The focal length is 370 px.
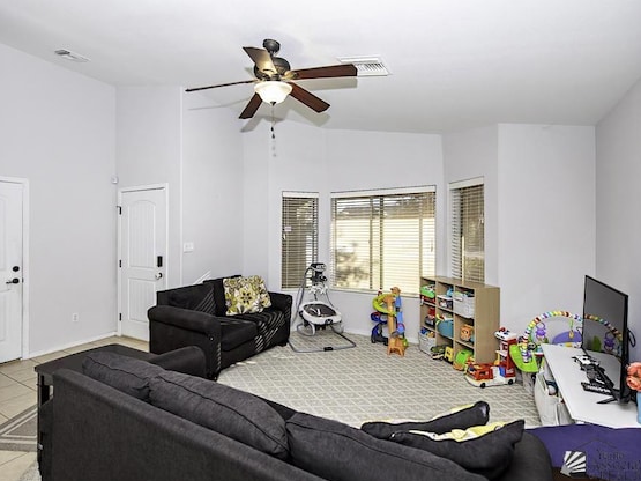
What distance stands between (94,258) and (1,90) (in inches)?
82.2

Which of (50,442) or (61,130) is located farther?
(61,130)

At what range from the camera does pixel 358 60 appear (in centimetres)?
310

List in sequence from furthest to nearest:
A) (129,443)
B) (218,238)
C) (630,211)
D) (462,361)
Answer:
1. (218,238)
2. (462,361)
3. (630,211)
4. (129,443)

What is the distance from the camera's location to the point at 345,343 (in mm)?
4954

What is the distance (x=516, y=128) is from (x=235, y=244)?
3857 mm

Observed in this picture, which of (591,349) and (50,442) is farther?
(591,349)

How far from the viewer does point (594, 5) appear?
2.16 metres

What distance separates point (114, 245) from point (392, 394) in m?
4.04

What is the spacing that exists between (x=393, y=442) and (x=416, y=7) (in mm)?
2444

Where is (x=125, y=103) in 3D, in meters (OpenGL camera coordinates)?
(-2.61, 1.82, -4.79)

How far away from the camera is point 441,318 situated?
14.7 feet

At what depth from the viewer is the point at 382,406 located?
3.14 meters

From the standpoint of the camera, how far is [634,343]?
114 inches

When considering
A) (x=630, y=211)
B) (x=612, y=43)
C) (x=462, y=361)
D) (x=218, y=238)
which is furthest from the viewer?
(x=218, y=238)

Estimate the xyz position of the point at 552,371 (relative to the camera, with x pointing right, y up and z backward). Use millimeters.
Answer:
(1644, -932, -2687)

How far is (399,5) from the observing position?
7.70ft

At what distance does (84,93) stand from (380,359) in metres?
4.92

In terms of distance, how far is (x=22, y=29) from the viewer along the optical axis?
10.9ft

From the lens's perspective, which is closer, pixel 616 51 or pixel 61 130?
pixel 616 51

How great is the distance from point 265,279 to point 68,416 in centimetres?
380

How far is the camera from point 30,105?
4015 mm

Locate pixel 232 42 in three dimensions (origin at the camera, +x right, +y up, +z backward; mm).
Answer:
(-748, 1678, -3087)
